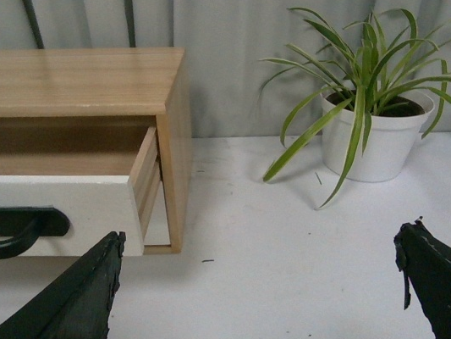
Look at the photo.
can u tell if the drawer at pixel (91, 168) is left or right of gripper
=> Left.
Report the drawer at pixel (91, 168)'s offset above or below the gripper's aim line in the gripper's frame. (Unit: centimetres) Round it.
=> It's 13 centimeters down in the gripper's frame.
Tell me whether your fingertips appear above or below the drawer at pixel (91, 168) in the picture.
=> In the picture, the fingertips are below the drawer at pixel (91, 168).
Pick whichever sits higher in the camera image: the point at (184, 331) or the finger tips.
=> In the camera image, the finger tips appear higher than the point at (184, 331).
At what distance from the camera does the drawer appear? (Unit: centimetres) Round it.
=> I'd say 38 centimeters.
